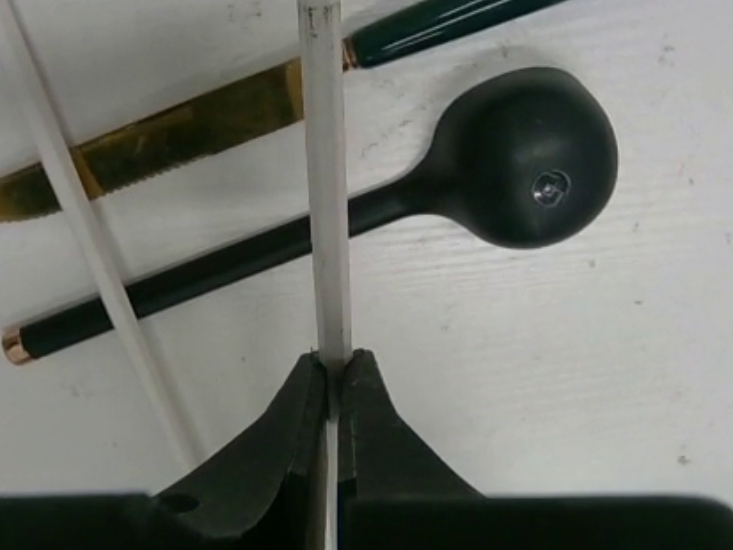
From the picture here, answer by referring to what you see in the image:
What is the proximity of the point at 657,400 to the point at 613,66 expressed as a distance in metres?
0.116

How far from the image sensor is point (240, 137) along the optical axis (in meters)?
0.180

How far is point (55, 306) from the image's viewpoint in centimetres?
19.7

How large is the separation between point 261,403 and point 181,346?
3.1 centimetres

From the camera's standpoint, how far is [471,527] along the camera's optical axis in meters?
0.032

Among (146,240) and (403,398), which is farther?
(403,398)

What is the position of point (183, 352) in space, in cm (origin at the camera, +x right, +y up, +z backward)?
(-5.4, -2.3, -20.8)

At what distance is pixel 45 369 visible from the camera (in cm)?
20.5

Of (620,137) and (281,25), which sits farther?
(620,137)

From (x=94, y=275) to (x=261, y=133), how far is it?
6.1cm

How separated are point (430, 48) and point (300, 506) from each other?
0.445ft

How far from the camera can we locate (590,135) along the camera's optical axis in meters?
0.170

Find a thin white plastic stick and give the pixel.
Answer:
(320,112)

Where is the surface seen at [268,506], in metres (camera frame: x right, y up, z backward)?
(-0.010, -0.023, -0.071)

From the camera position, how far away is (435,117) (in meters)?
0.186

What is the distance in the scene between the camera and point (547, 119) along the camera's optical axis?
0.168 metres

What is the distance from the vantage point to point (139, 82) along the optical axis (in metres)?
0.173

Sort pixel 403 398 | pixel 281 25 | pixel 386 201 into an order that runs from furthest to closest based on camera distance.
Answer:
1. pixel 403 398
2. pixel 386 201
3. pixel 281 25
